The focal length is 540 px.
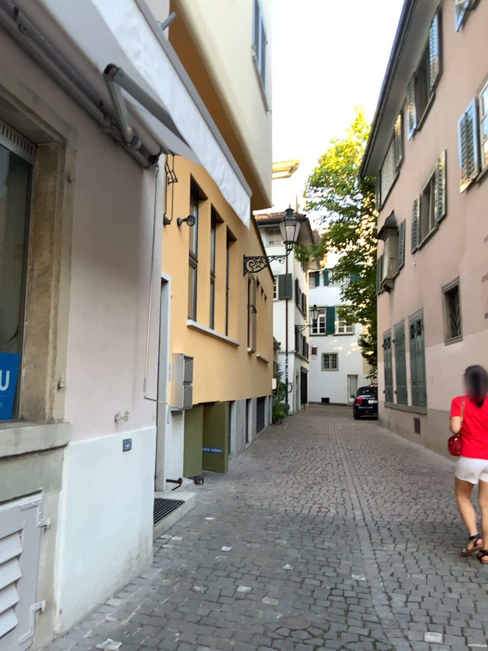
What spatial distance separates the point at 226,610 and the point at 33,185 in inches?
108

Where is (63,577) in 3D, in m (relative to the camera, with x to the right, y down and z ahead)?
(-0.94, 1.35, 2.82)

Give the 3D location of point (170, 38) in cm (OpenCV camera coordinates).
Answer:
(-29, -110, 212)

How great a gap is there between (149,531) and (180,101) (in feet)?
10.4

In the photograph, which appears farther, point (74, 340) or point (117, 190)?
point (117, 190)

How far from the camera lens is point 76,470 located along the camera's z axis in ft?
9.71

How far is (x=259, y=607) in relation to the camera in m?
3.32

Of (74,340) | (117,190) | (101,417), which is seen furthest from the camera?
(117,190)

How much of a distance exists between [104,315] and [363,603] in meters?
2.48

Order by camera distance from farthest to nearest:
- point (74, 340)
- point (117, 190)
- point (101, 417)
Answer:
point (117, 190)
point (101, 417)
point (74, 340)

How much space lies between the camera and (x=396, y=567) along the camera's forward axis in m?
4.16

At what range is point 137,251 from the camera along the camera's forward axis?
12.7 feet

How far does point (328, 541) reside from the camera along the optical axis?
4730 millimetres

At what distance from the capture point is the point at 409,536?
16.1 feet

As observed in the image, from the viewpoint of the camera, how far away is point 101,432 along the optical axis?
329 cm

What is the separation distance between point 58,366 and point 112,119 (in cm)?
155

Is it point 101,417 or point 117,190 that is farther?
point 117,190

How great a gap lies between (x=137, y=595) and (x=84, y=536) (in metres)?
0.62

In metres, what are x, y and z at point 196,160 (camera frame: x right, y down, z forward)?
(-0.22, -0.74, 2.54)

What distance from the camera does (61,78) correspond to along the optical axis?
2854mm

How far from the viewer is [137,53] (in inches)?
68.6

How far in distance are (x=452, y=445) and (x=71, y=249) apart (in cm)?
321
